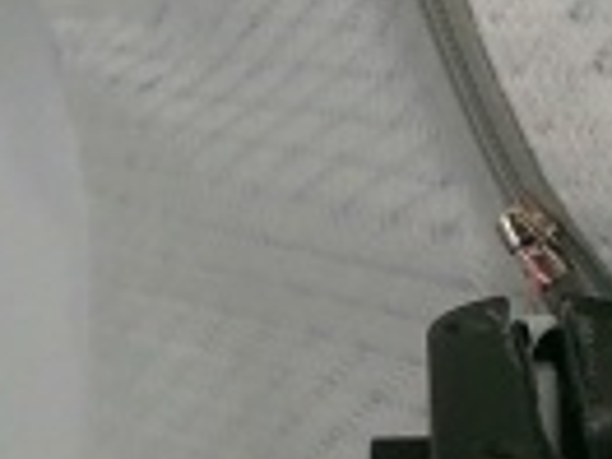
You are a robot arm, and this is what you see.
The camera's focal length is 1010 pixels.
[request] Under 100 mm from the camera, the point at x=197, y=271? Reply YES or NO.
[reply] NO
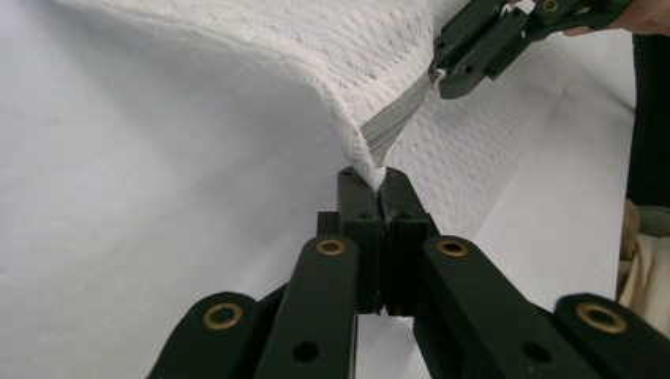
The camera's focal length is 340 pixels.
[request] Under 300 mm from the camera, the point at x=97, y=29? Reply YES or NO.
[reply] YES
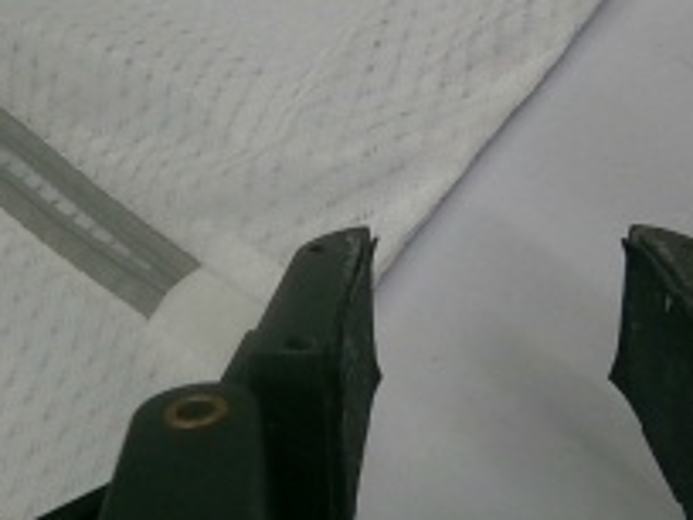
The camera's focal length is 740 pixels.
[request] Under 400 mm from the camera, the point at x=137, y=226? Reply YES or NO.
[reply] YES
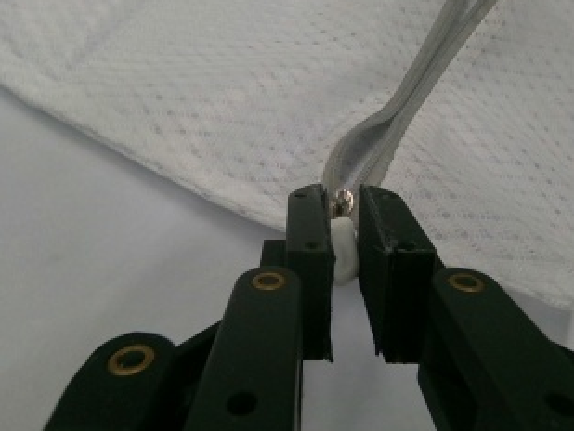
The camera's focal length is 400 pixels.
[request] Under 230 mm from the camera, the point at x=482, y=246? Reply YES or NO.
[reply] YES
